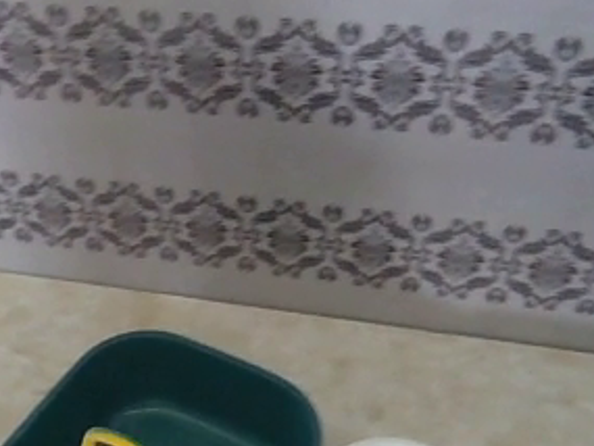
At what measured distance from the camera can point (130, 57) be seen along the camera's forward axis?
0.52m

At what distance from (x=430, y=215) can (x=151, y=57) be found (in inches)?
8.27

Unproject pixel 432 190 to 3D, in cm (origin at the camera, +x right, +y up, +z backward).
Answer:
(8.6, 2.0, -55.2)

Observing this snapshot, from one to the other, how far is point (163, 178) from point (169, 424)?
171 mm

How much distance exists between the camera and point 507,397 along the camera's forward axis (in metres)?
0.58

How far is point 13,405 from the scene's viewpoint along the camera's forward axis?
21.80 inches

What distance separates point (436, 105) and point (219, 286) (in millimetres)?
220

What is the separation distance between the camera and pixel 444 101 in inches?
20.12

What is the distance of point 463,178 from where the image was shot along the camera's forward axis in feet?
1.78

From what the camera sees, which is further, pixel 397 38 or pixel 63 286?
pixel 63 286

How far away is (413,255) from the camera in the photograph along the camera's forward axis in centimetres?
58.8

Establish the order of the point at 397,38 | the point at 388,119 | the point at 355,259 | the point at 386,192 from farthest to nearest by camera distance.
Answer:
the point at 355,259 > the point at 386,192 > the point at 388,119 > the point at 397,38

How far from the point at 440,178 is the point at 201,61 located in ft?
0.56

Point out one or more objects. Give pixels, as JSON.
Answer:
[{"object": "yellow cable", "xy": [115, 438]}]

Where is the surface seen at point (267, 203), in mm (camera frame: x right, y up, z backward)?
(-21, 13, -576)

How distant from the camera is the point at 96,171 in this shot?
578 millimetres

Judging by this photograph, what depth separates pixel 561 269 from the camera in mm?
578
